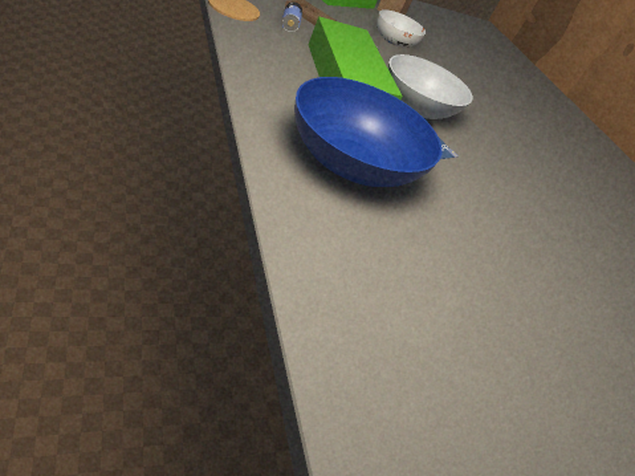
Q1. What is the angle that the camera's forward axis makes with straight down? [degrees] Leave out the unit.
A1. 49

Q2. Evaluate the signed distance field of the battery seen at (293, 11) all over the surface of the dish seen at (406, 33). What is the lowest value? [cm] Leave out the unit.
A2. 17.4

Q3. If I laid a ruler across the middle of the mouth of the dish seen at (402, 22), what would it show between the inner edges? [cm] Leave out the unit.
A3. 10.1

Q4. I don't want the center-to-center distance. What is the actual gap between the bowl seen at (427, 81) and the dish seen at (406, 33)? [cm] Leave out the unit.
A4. 14.9

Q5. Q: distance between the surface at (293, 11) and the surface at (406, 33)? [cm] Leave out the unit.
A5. 24.4

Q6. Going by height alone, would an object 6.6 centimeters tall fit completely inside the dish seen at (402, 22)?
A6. no

